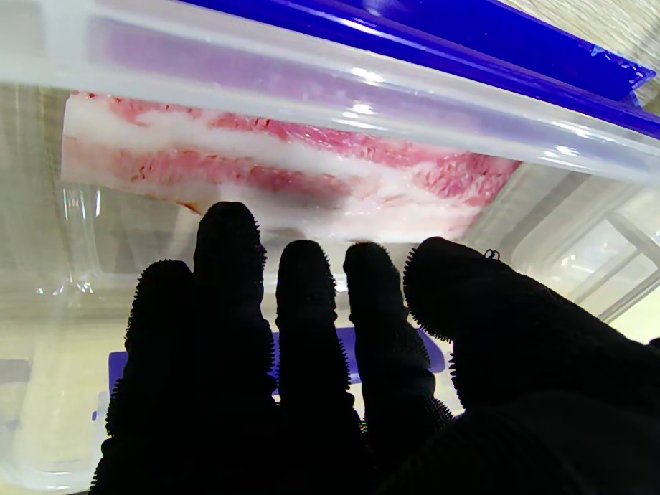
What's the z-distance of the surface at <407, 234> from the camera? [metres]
about 0.160 m
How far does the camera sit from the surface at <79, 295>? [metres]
about 0.157 m
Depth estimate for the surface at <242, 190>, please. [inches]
about 5.0 in
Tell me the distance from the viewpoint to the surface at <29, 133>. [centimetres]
about 10.7 cm
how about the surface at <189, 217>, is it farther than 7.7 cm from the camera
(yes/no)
yes
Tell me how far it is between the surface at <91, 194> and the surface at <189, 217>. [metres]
about 0.030 m
